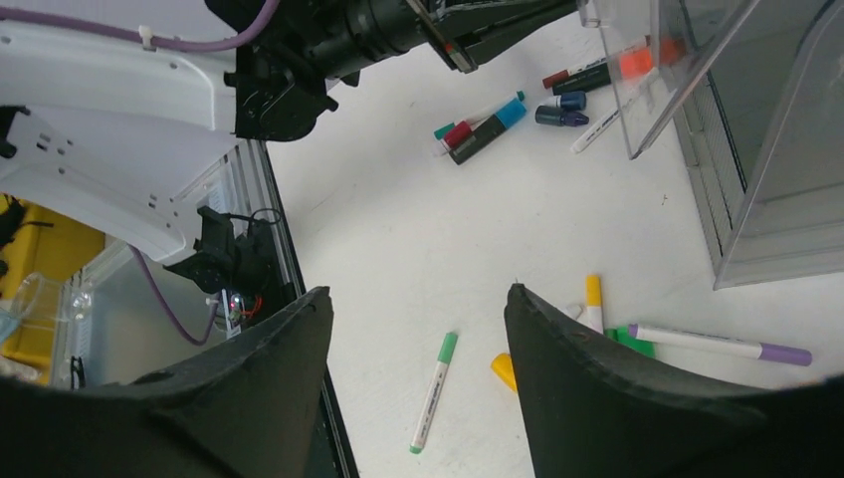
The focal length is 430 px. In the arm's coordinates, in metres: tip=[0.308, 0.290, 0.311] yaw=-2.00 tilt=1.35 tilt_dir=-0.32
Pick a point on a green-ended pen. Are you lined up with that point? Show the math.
Green-ended pen: at (447, 351)
Where the gripper would land if lowered vertically: (575, 386)
Offset right in the picture ~ -0.122 m
Offset up in the picture ~ 0.042 m
Picture right, in the arm's axes = (cos(yaw), sin(yaw)) = (cos(-2.00), sin(-2.00)) = (-0.416, -0.909)
Picture up, in the arm's axes = (-sin(yaw), cos(yaw)) = (0.909, -0.416)
Move = offset right * picture right + offset up * picture up = -0.122 * (-0.416, -0.909) + 0.042 * (0.909, -0.416) = (0.089, 0.093) m
Goal = tip + move = (0.308, 0.290) + (0.089, 0.093) = (0.397, 0.383) m
Distance to move = sqrt(0.089**2 + 0.093**2) = 0.129 m
Lined up (within 0.02 m)? 0.129 >= 0.02, so no
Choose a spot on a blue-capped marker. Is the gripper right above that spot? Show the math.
Blue-capped marker: at (511, 114)
Where the gripper would land if lowered vertically: (575, 386)
Offset right in the picture ~ -0.024 m
Offset up in the picture ~ 0.311 m
Picture right, in the arm's axes = (cos(yaw), sin(yaw)) = (cos(-2.00), sin(-2.00)) = (-0.416, -0.909)
Picture up, in the arm's axes = (-sin(yaw), cos(yaw)) = (0.909, -0.416)
Move = offset right * picture right + offset up * picture up = -0.024 * (-0.416, -0.909) + 0.311 * (0.909, -0.416) = (0.293, -0.108) m
Goal = tip + move = (0.308, 0.290) + (0.293, -0.108) = (0.601, 0.182) m
Distance to move = sqrt(0.293**2 + (-0.108)**2) = 0.312 m
Lined up (within 0.02 m)? 0.312 >= 0.02, so no
